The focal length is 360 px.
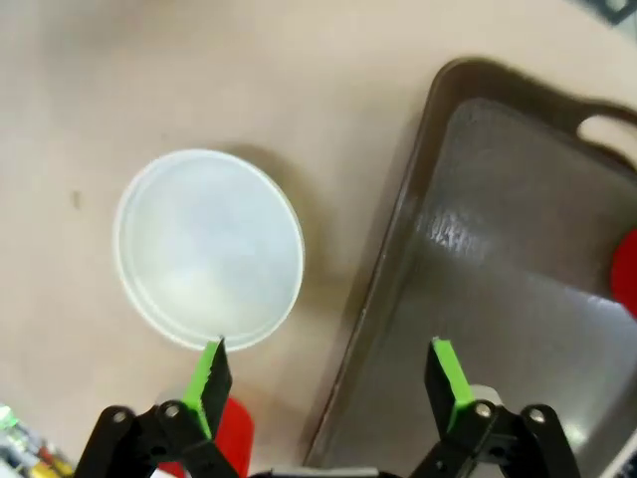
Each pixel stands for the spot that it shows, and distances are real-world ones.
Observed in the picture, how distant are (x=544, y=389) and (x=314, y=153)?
0.240m

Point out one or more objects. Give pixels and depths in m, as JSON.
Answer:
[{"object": "bowl", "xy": [209, 249], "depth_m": 0.232}, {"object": "table", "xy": [199, 71], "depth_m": 0.206}, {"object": "tray", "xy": [517, 298], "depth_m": 0.210}]

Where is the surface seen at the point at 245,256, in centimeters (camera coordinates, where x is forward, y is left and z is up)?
(22.9, 4.8, -0.6)

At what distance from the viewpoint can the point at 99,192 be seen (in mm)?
236

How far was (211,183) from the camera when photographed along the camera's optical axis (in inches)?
8.63

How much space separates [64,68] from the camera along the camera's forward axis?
217mm

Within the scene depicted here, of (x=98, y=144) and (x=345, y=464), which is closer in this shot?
(x=98, y=144)

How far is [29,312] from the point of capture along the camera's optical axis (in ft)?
0.918

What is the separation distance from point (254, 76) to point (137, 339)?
0.217 m

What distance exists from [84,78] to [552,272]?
368 millimetres

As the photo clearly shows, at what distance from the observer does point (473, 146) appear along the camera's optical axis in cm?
19.4

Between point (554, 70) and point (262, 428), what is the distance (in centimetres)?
33.5

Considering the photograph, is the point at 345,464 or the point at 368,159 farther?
the point at 345,464

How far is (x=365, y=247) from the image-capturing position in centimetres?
21.7

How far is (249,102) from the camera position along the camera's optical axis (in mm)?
207

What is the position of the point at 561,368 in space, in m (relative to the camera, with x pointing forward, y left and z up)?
(0.216, -0.181, -0.092)

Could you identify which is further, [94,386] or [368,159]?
[94,386]

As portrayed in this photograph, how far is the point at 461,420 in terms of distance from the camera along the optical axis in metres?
0.088
